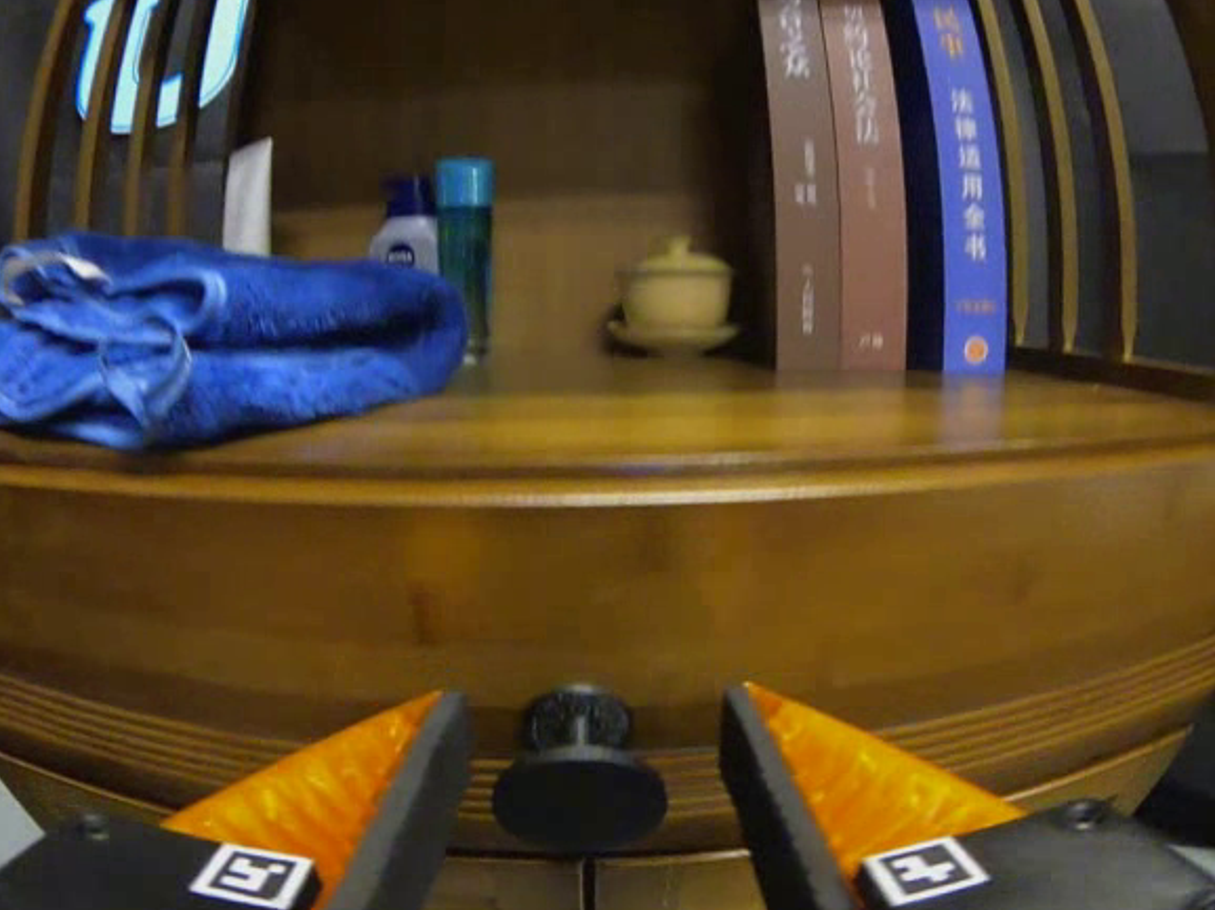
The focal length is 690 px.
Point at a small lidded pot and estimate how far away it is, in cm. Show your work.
Position in the image: (675, 293)
Endpoints: (621, 296), (730, 296)
Apparent size = 730 - 621 = 109 px
Actual size ≈ 6.7 cm
Distance = focal length · actual size / apparent size = 690 · 6.7 / 109 = 42.4 cm
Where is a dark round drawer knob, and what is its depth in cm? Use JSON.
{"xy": [581, 778], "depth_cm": 12.1}
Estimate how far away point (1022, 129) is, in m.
0.328
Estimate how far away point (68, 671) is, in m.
0.154
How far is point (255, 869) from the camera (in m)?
0.062
